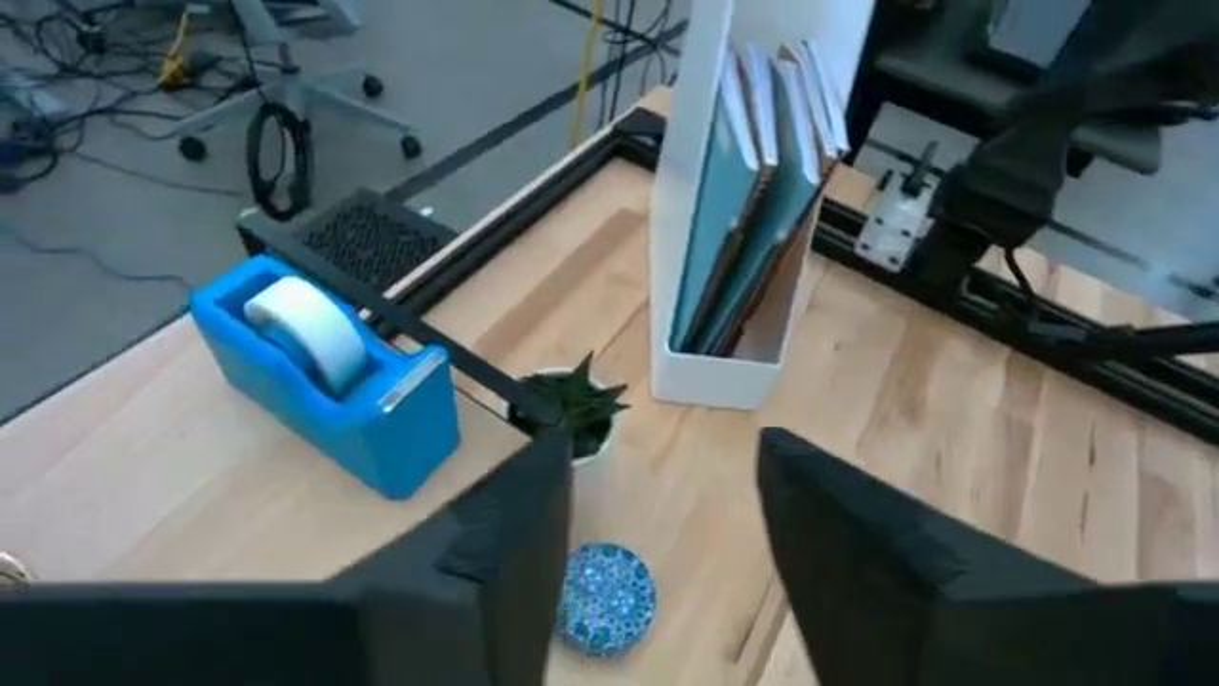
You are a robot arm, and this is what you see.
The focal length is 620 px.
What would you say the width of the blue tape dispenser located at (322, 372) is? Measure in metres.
0.056

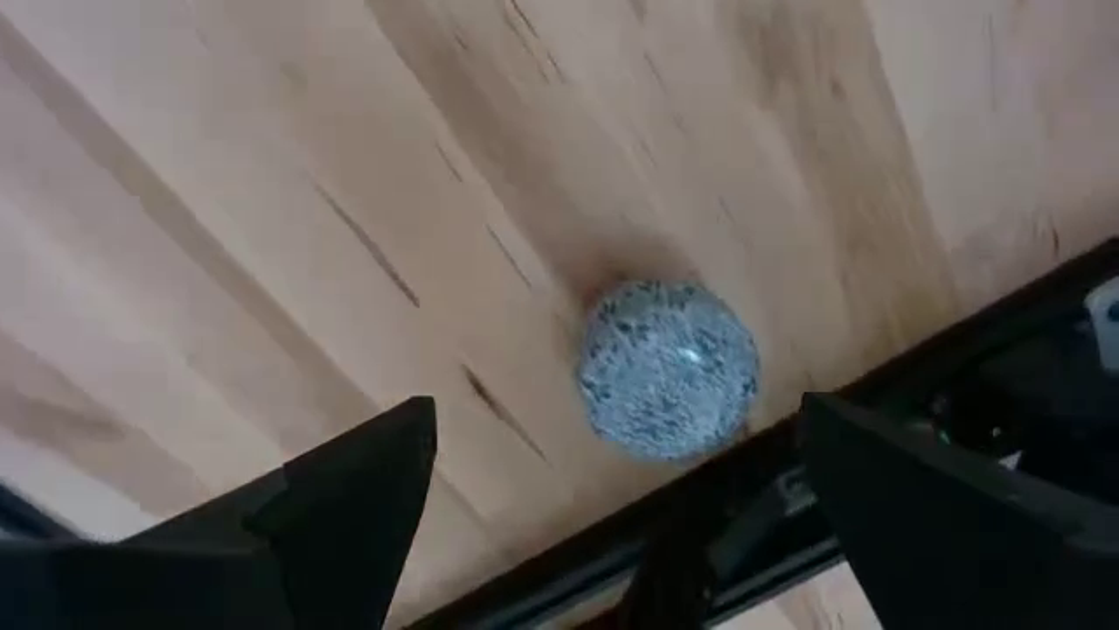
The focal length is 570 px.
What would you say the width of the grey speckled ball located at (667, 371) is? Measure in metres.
0.061

